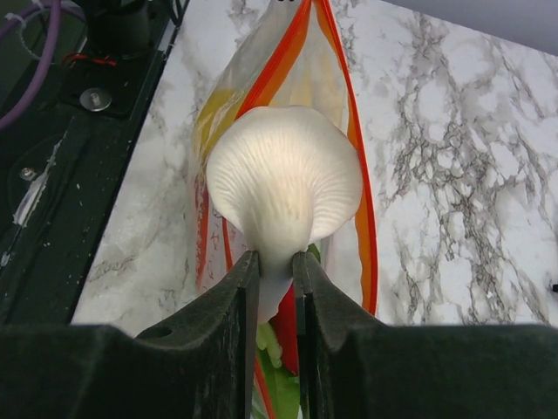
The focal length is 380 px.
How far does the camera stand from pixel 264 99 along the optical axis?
0.152m

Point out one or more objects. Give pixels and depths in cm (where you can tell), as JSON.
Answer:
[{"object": "zip-top bag", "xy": [238, 86]}, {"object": "white mushroom", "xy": [284, 180], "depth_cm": 14.1}]

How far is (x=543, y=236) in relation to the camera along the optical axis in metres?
0.450

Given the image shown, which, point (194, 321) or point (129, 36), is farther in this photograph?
point (129, 36)

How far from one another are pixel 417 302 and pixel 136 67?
0.395 m

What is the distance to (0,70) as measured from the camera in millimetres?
393

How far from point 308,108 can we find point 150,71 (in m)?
0.352

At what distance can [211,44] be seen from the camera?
474mm

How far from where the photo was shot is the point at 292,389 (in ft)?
0.583

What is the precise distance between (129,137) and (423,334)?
40.6 centimetres

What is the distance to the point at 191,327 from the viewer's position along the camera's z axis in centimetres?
7.6

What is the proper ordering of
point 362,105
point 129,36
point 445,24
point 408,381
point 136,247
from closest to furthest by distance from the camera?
point 408,381 → point 136,247 → point 129,36 → point 362,105 → point 445,24

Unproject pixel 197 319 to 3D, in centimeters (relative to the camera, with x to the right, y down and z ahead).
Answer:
(-1.8, 2.4, 8.2)

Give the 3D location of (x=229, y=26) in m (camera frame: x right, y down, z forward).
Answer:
(-0.064, -0.238, 0.495)

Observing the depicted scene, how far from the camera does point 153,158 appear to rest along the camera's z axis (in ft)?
1.274

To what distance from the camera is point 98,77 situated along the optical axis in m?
0.411

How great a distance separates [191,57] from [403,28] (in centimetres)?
33.3

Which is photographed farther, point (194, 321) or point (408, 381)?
point (194, 321)
